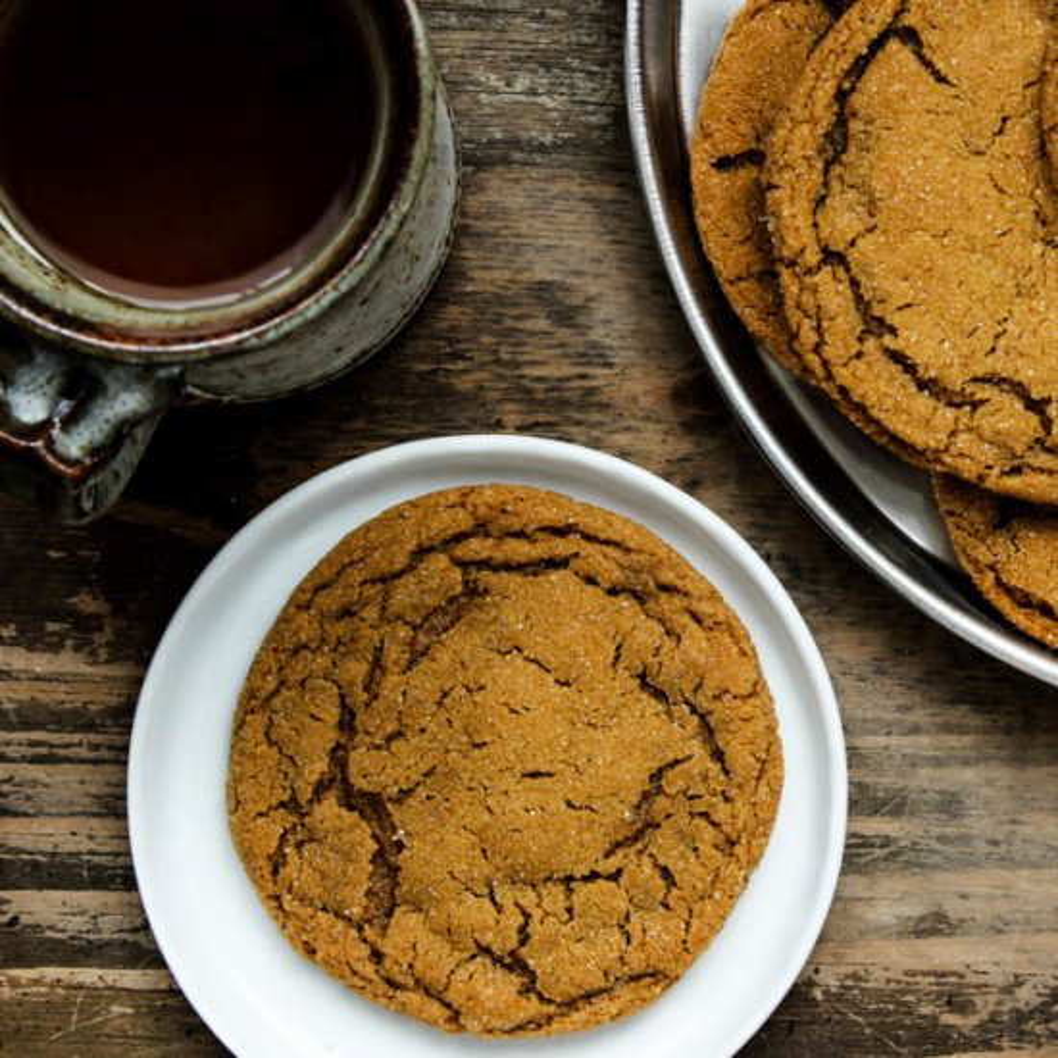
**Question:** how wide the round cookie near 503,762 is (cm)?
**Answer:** 10.0 cm

